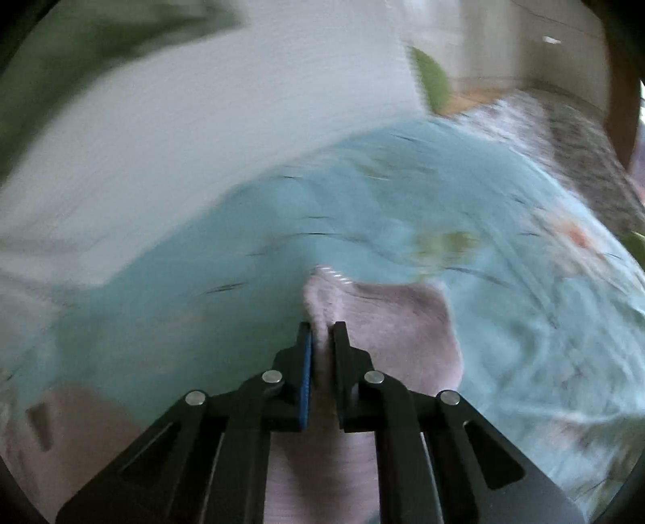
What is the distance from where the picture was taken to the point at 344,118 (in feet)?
0.969

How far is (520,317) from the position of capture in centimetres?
12.0

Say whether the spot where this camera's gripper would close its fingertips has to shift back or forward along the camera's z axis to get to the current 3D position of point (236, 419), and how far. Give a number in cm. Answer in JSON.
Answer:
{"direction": "back", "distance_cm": 7.1}

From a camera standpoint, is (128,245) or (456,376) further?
(128,245)

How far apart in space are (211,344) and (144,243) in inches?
8.26

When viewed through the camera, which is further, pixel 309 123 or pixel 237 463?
pixel 309 123

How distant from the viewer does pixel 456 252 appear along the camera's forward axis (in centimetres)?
15.8

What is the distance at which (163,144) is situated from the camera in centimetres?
22.9

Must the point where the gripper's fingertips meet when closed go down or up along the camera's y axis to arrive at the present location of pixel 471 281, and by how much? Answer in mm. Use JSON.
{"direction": "up", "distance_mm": 26}

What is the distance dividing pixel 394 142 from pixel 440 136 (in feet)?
0.198

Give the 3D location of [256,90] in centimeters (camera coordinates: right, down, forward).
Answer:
(-7.6, -21.3, 24.0)

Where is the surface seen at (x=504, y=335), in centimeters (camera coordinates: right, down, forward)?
(11.6, 4.4, 11.8)

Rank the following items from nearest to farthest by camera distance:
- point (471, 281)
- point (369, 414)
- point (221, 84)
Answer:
point (369, 414) → point (471, 281) → point (221, 84)

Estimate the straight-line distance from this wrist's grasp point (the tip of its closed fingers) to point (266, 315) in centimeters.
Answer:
6.0

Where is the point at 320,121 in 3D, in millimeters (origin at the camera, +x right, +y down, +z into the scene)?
(1, -190, 288)

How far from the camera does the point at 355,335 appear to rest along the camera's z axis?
0.440 feet

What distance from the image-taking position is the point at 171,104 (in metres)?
0.208

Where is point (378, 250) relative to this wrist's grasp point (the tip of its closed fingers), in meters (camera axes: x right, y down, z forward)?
(0.042, -0.048, 0.048)

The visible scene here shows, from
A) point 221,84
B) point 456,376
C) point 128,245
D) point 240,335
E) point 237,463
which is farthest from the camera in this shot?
point 128,245

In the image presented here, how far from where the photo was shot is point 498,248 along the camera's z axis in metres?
0.149

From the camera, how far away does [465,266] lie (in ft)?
0.494

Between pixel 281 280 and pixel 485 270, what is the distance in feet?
0.494

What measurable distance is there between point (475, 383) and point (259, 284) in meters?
0.168

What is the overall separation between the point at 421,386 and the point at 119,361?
0.289m

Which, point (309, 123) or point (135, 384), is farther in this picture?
point (309, 123)

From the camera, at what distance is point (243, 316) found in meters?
0.180

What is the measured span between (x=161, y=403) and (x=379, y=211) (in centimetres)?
24.9
